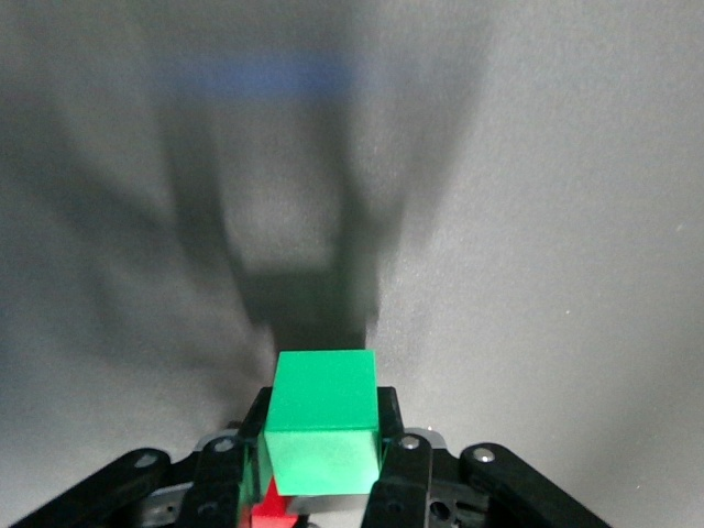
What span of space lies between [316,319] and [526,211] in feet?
0.28

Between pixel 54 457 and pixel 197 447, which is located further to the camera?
pixel 54 457

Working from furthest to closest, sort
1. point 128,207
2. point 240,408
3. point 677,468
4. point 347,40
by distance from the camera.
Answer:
point 677,468 > point 240,408 > point 128,207 > point 347,40

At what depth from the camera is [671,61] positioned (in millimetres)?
116

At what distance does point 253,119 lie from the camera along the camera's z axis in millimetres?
121

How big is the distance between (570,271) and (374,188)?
8.3cm

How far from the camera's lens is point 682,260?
15.8 cm

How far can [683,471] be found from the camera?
257 millimetres

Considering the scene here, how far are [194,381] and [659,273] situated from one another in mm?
196

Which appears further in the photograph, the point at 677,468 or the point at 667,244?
the point at 677,468

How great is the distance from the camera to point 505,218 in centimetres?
14.4

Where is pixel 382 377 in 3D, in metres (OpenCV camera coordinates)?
(0.012, 0.049, 0.192)

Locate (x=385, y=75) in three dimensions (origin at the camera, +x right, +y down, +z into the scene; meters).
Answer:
(0.008, -0.053, 0.115)

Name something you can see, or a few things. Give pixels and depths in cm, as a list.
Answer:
- green cube (325, 425): 12.6 cm

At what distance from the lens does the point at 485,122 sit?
0.408 ft

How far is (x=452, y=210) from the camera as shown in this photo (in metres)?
0.14

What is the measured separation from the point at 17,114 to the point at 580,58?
156 mm

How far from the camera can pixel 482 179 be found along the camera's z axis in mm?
135
